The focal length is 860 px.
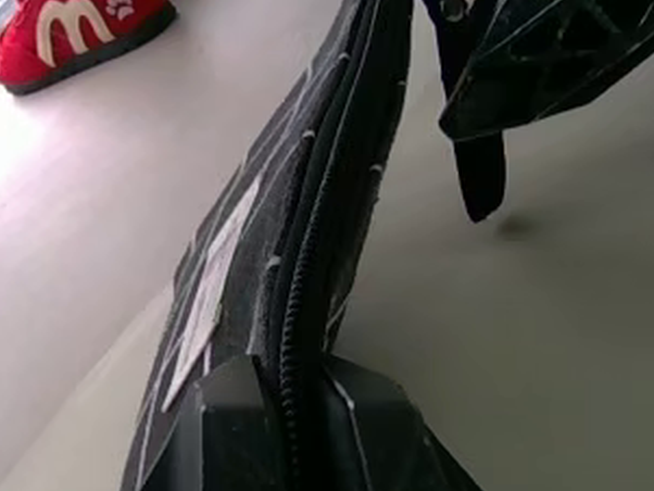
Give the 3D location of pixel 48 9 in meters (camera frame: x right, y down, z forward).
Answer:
(-0.148, -0.125, 0.461)

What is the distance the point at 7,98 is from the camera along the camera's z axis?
511 millimetres

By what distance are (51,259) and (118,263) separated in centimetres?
4.2

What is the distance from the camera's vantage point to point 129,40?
0.469 meters

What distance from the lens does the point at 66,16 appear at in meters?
0.460

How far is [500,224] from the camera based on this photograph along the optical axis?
22.1 cm

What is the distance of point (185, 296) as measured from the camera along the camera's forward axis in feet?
0.482

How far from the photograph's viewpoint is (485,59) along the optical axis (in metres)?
0.177

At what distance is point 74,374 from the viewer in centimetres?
25.7

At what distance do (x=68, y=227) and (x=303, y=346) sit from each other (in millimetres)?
268

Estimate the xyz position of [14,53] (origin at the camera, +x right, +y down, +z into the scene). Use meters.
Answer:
(-0.175, -0.107, 0.480)

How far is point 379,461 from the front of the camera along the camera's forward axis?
0.070 metres

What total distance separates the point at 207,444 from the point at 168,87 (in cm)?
35.8

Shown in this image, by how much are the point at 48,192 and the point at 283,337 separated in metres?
0.308

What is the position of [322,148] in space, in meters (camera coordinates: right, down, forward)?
(-0.001, -0.013, 0.118)

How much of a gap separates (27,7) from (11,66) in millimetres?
33

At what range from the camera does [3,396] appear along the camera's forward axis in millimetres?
265
